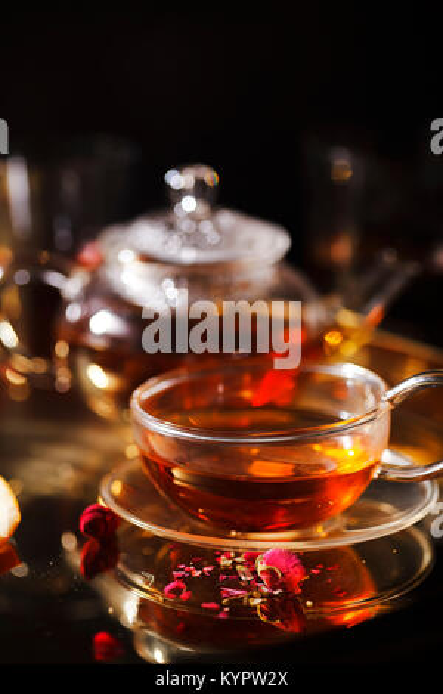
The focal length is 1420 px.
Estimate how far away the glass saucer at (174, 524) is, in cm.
52.1
